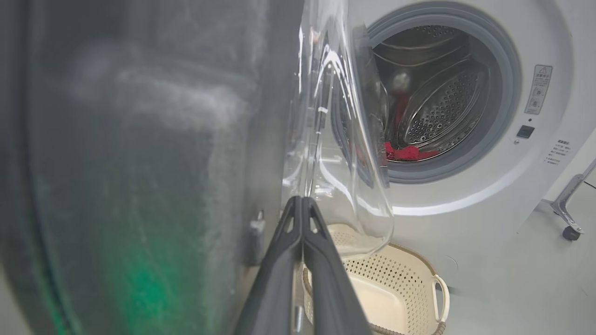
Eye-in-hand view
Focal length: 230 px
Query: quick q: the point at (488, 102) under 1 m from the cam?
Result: Yes.
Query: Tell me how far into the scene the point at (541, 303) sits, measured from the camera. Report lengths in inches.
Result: 27.1 in.
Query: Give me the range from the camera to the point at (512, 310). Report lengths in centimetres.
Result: 64.6 cm.
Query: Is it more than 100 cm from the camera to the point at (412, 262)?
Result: No.
